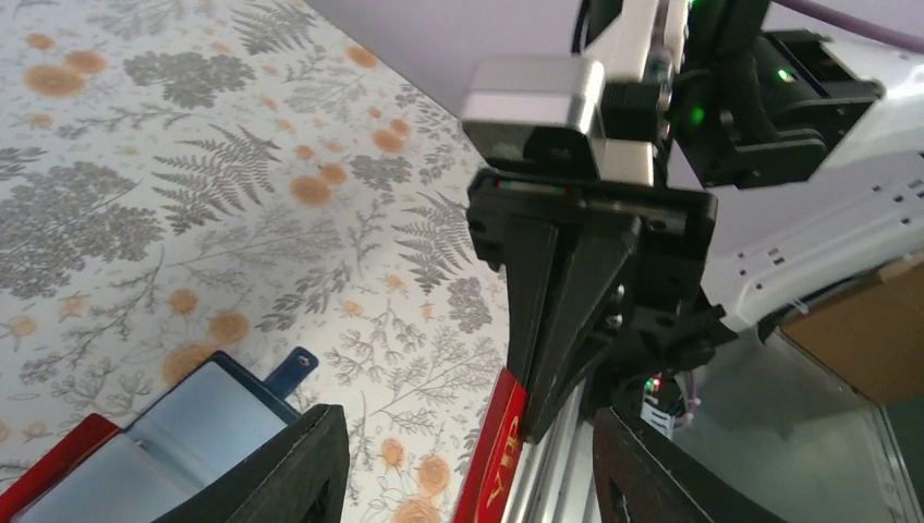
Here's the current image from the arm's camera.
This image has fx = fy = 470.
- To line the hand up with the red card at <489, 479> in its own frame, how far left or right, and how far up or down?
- right by 5 millimeters / down by 46 millimeters
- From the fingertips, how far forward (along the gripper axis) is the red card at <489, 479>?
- approx. 27 millimeters
